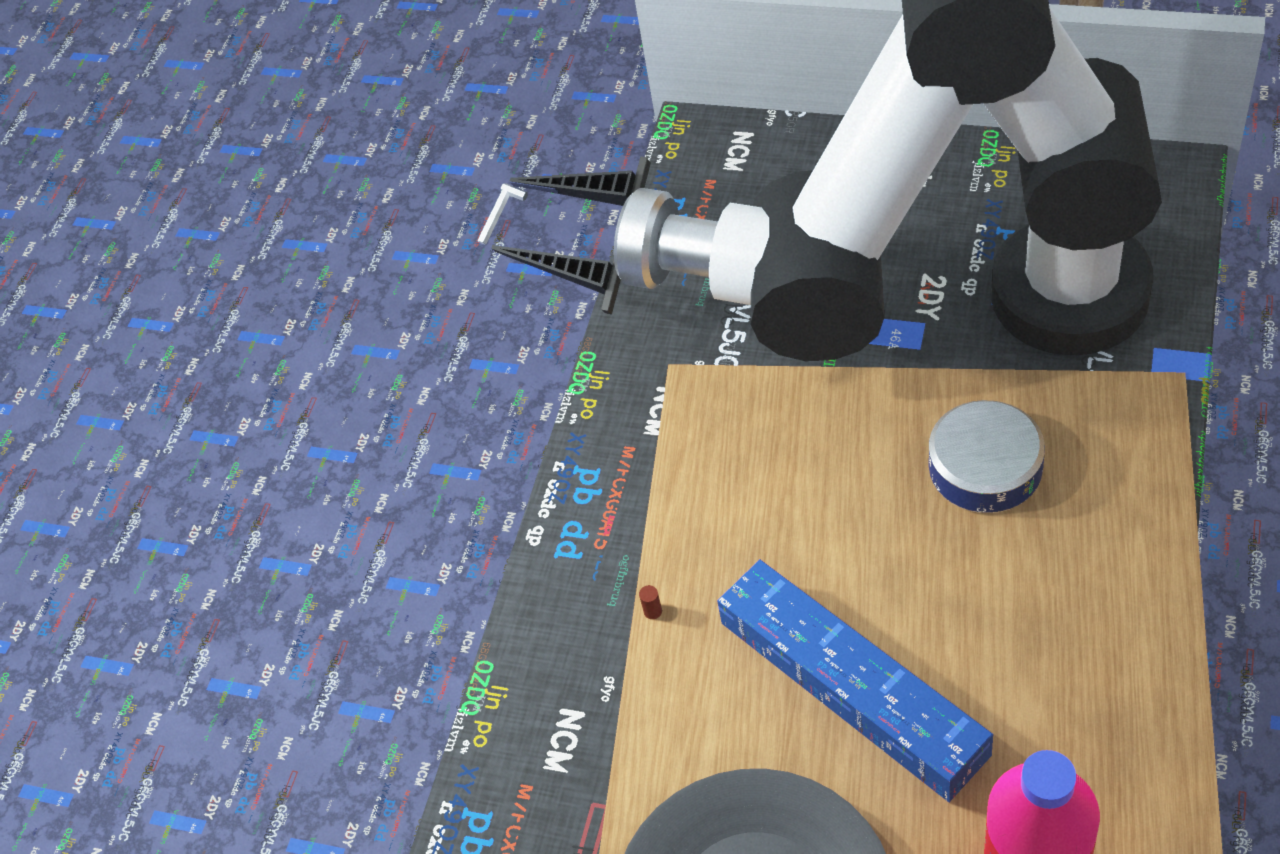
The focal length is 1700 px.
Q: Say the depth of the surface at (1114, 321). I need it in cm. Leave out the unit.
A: 132
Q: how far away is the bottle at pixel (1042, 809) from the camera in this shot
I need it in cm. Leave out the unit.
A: 97
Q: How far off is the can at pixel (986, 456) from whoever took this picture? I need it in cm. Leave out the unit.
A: 126
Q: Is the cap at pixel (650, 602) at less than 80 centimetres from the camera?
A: No.
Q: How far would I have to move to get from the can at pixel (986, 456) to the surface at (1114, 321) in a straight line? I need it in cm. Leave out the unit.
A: 16
